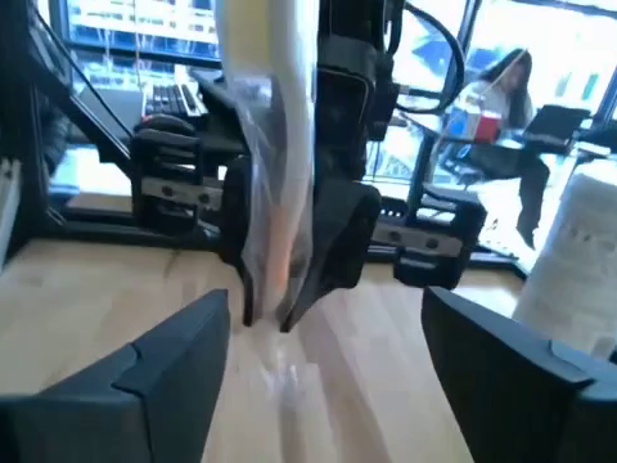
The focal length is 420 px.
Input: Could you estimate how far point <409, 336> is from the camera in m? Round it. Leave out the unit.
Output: 0.49
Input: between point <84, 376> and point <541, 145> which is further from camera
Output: point <541, 145>
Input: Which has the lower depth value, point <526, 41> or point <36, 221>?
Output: point <36, 221>
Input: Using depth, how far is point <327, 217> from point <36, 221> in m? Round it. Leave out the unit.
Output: 0.51
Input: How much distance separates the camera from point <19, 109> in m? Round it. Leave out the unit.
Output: 0.47
